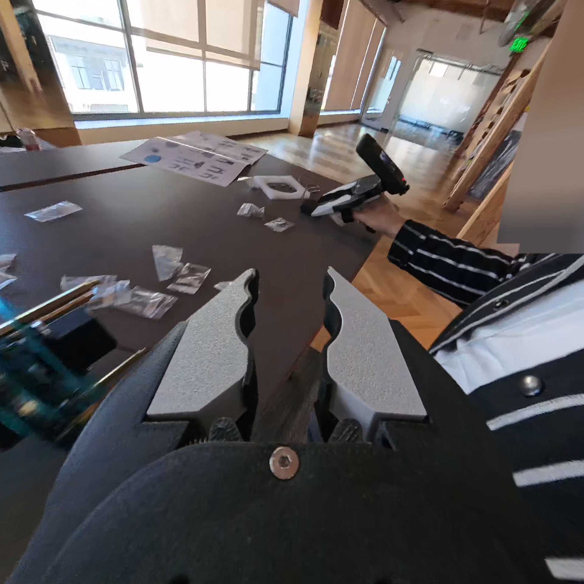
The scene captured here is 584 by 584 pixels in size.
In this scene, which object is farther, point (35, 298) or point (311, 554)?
point (35, 298)

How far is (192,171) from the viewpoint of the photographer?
636 millimetres

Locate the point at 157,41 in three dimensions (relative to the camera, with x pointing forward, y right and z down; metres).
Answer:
(3.188, -1.748, -3.264)

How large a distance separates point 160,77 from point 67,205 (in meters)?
4.381

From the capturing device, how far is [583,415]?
0.526 ft

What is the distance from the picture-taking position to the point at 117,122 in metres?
3.084

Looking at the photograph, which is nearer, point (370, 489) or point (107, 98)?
point (370, 489)

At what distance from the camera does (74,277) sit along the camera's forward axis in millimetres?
318

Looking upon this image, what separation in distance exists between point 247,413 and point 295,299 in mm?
178

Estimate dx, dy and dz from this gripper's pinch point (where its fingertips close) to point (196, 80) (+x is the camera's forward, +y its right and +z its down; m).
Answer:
(3.713, -1.499, -3.318)

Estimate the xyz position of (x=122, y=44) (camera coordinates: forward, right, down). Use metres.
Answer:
(2.911, -2.011, -2.940)

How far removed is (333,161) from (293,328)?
17.602ft

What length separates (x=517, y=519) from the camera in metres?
0.045

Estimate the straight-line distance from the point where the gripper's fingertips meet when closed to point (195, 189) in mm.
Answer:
525

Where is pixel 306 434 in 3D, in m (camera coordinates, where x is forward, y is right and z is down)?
(1.210, 0.071, 0.704)

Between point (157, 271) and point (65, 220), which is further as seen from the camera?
point (65, 220)

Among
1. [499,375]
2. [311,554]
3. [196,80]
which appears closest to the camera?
[311,554]

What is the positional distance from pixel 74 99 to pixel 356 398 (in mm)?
4307

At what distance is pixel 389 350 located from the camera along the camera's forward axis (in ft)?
0.264

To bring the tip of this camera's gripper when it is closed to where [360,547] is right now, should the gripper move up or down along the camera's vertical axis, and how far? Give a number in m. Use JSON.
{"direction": "down", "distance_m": 0.056}

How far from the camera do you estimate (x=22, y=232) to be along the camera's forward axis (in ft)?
1.181

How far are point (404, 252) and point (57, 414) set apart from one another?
0.518 meters

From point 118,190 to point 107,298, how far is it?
316mm

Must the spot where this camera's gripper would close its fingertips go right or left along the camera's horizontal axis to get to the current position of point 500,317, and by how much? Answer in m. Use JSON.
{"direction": "right", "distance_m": 0.228}

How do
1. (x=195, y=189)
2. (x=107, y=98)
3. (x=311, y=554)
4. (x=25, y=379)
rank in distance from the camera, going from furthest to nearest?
(x=107, y=98), (x=195, y=189), (x=25, y=379), (x=311, y=554)

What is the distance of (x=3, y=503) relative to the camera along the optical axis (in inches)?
6.69

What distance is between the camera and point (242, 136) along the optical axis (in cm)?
496.0
